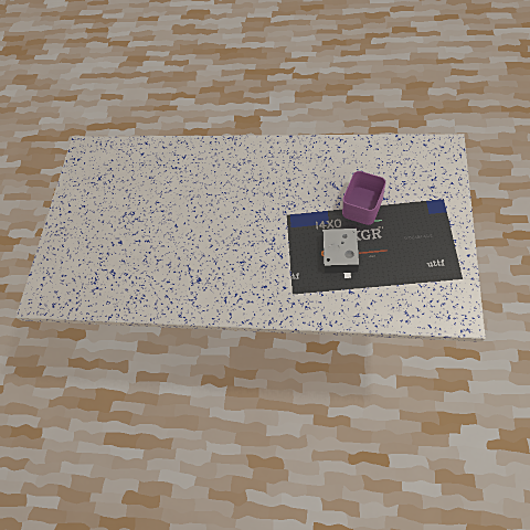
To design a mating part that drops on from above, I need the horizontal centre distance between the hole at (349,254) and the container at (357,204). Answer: approx. 15.9cm
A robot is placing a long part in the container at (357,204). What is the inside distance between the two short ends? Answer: approx. 9.3cm
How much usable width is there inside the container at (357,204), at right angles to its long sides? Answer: approx. 7.6cm
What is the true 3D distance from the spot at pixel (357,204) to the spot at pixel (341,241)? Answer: approx. 13.6cm
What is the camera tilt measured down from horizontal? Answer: approx. 65°
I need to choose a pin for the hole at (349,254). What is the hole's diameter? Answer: approx. 2.1cm
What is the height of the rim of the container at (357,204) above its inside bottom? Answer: approx. 6.5cm
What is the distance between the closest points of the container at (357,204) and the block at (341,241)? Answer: approx. 4.1cm
